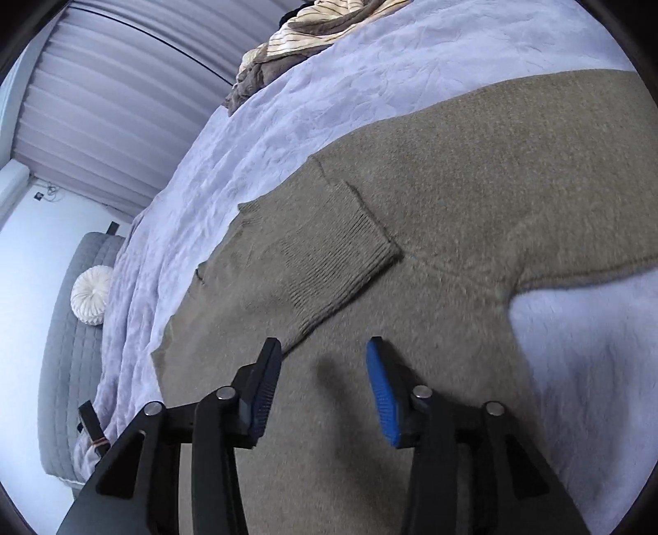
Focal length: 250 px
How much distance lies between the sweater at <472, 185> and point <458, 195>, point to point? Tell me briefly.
Best guess: 0.010 m.
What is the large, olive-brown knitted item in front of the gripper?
A sweater
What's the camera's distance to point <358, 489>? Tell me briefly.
Approximately 0.089 m.
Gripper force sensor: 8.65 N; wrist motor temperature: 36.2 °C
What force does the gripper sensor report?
8.65 N
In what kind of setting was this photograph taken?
On a bed in a bedroom
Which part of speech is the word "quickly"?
An adverb
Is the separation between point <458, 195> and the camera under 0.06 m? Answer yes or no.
no
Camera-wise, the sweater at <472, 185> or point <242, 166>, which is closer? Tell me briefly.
It's the sweater at <472, 185>.
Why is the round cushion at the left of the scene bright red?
The round cushion is not red; it is white or cream.
